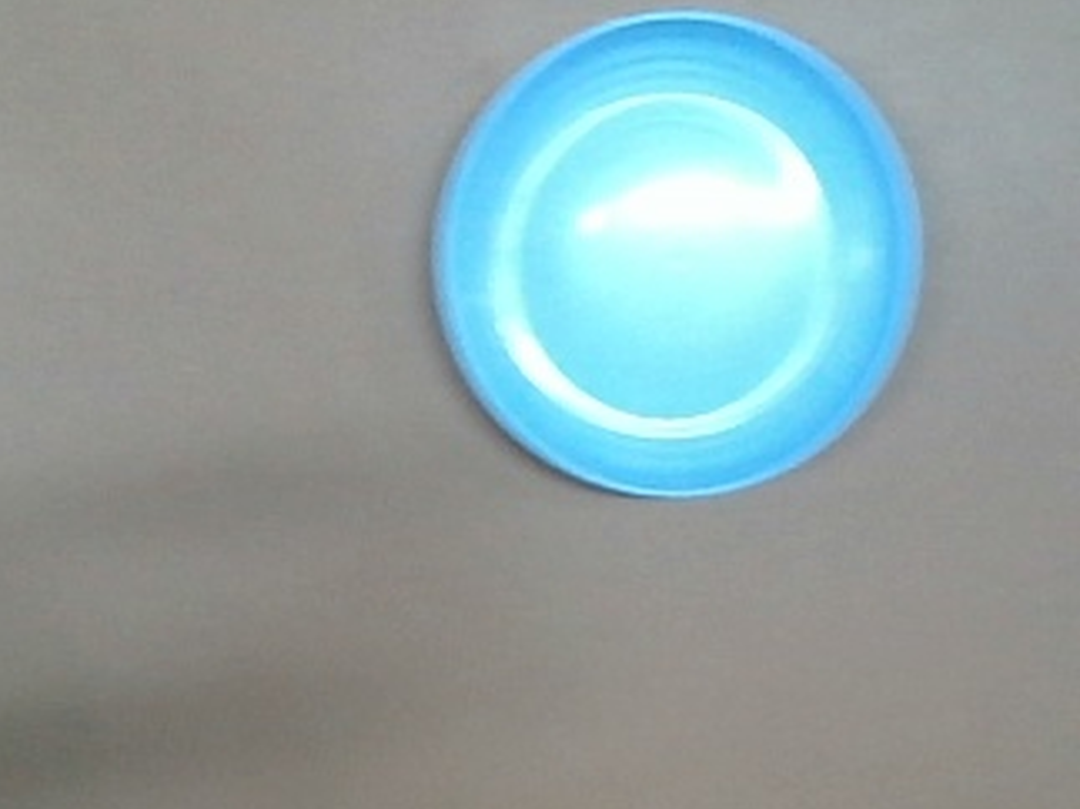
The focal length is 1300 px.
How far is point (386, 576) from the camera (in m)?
0.571
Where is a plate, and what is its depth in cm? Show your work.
Location: (677, 215)
Edges: (436, 255), (921, 255)
Span in pixels = 921 - 436 = 485 px
Actual span ≈ 20.1 cm
Depth = focal length × actual span / span in pixels = 1300 × 20.1 / 485 = 53.9 cm
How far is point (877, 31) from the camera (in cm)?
54.4
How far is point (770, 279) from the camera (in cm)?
55.0
